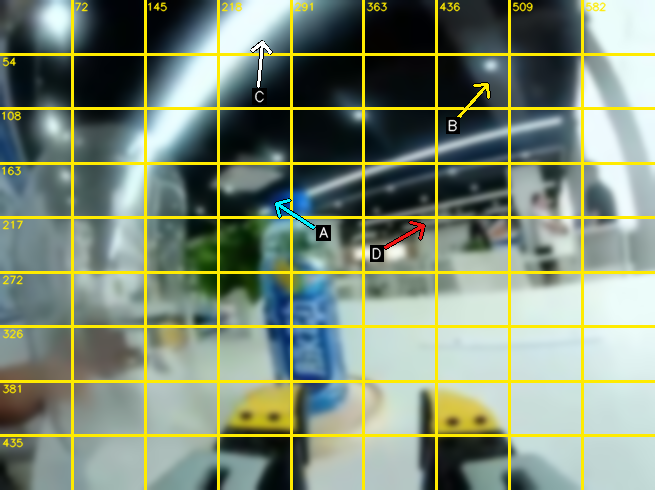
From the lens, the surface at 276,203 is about 0.26 m away.
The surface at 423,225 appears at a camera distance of 5.26 m.
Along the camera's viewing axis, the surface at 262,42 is 1.99 m out.
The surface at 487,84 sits 2.51 m from the camera.
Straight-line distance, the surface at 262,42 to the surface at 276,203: 2.51 m.
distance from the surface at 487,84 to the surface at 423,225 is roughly 3.14 m
